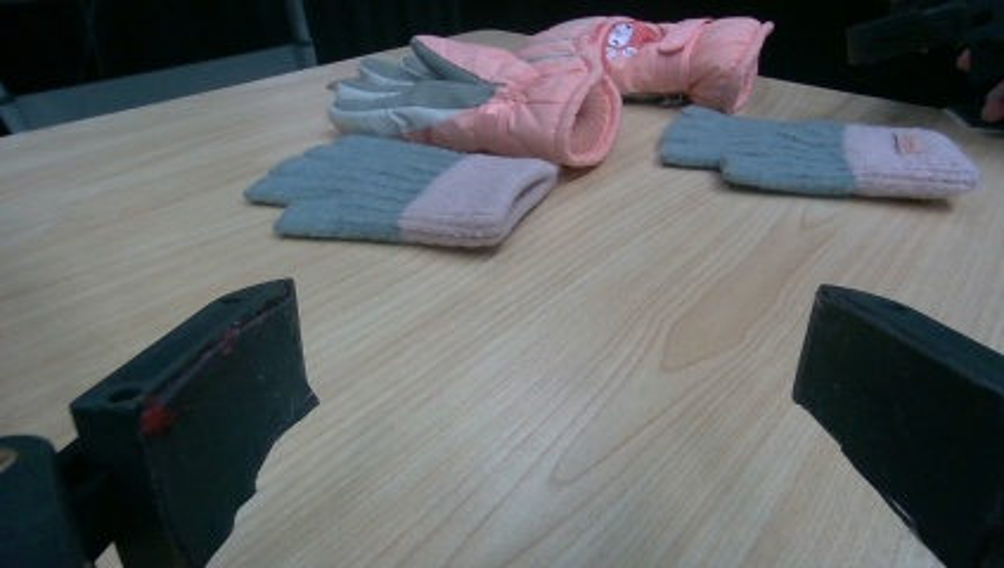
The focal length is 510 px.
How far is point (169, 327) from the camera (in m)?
0.196
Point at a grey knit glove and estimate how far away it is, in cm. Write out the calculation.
Position in the image: (403, 188)
Opposite edges: (260, 181), (541, 200)
Size in the image = √((541 - 260)² + (200 - 181)²) = 282 px
Real size ≈ 15.6 cm
Depth = focal length × real size / size in the image = 510 × 15.6 / 282 = 28.2 cm
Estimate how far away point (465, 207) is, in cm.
23.8
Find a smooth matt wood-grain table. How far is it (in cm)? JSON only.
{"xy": [593, 356], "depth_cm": 18.0}
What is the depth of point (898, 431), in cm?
6.9
